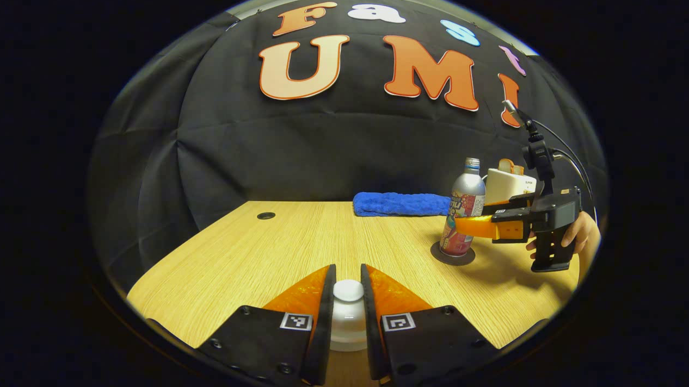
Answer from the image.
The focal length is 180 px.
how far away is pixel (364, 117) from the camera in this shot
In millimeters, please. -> 496 millimeters
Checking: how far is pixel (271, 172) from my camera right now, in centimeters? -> 56.8 centimeters
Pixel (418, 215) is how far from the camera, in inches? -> 18.8 inches
